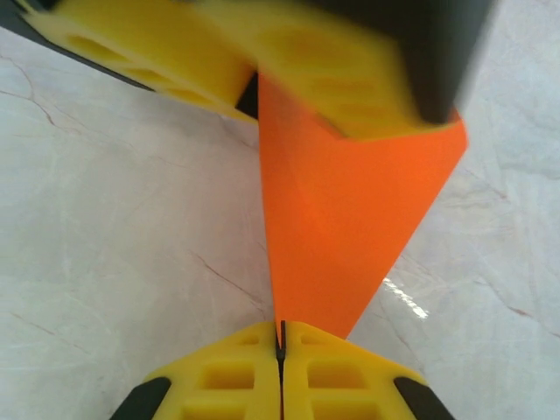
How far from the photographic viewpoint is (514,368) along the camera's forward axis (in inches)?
5.36

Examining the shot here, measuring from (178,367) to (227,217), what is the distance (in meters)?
0.063

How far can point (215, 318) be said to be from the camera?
0.111 meters

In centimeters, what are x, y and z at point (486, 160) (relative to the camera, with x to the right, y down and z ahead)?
(10.5, -2.5, 17.0)

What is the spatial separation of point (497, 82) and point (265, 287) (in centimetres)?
17.9

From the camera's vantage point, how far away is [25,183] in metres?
0.108

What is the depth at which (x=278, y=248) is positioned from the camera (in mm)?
120

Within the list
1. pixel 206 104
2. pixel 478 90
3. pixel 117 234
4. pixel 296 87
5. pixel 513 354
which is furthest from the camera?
pixel 478 90

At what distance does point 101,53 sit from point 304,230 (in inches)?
3.26

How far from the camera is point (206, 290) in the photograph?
0.113 m

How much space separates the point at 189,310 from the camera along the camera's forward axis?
11.0 centimetres

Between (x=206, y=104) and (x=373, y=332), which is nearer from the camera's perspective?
(x=206, y=104)

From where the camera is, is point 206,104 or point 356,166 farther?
point 356,166

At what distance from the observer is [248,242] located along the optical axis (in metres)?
0.122

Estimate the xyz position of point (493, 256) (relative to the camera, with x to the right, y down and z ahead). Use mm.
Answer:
(97, 20, 152)

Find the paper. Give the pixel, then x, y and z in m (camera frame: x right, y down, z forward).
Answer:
(341, 227), at (0.025, 0.006, 0.131)

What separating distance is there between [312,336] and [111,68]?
74 millimetres

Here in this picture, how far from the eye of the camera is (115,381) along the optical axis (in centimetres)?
9.8
